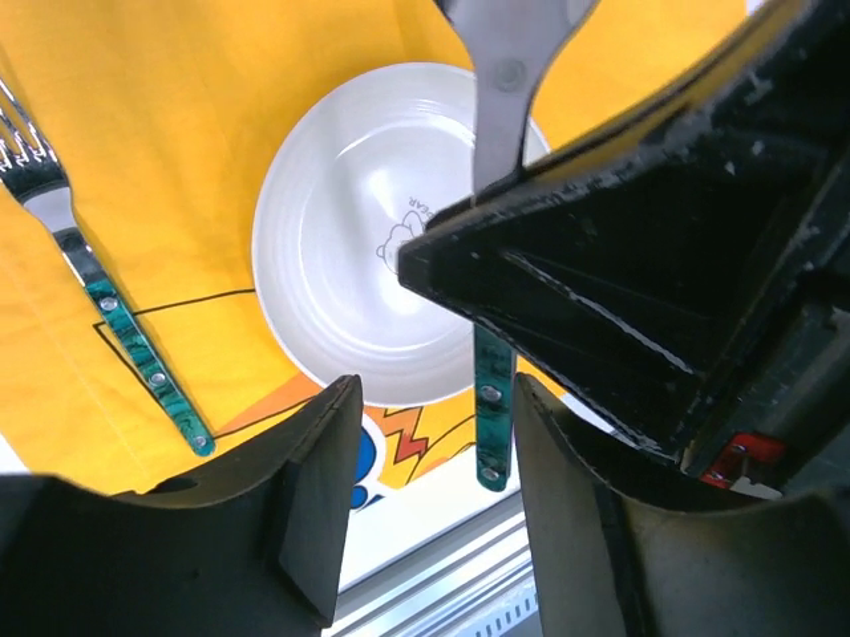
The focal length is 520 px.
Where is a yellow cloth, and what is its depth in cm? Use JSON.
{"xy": [166, 102], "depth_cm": 24.2}
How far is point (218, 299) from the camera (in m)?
0.279
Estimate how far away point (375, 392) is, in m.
0.322
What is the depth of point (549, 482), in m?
0.096
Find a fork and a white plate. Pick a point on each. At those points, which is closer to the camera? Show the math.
Fork: pixel (33, 178), depth ≈ 22.7 cm
White plate: pixel (376, 158), depth ≈ 29.1 cm
Comparison: 22.7 < 29.1
Closer: fork
